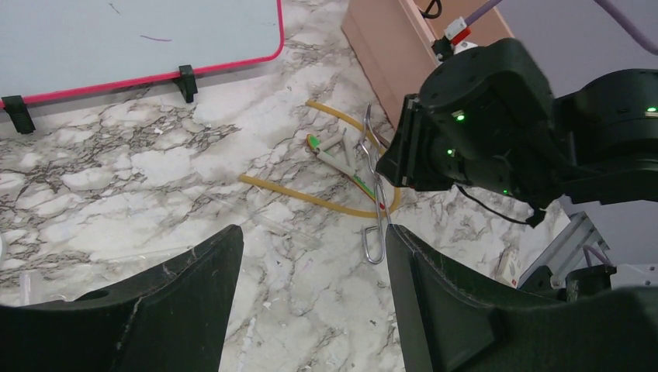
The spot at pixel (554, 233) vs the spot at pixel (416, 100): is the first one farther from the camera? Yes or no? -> Yes
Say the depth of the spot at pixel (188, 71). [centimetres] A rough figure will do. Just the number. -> 37
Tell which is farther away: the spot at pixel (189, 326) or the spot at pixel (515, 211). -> spot at pixel (515, 211)
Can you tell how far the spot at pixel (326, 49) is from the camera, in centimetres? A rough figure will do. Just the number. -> 53
